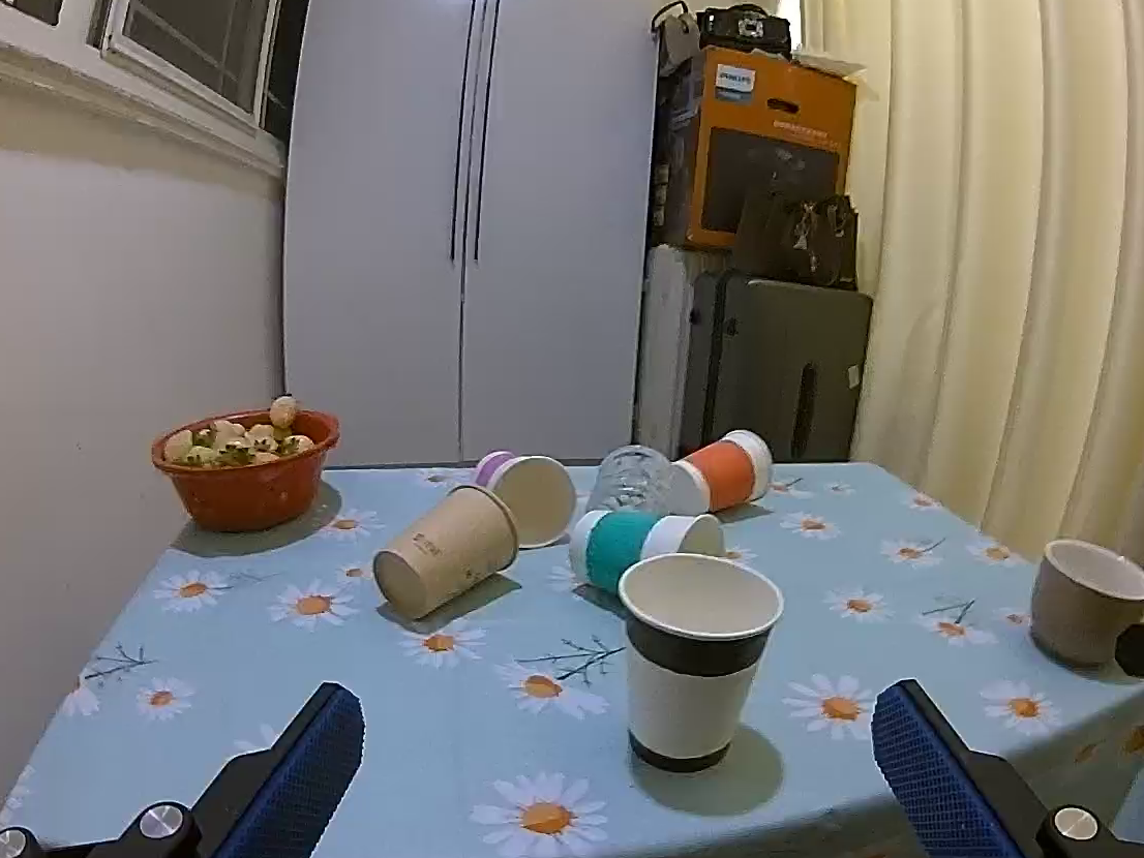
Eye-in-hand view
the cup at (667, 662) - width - 2.3 inches
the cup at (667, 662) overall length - 4.2 inches
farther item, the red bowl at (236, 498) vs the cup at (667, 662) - The red bowl
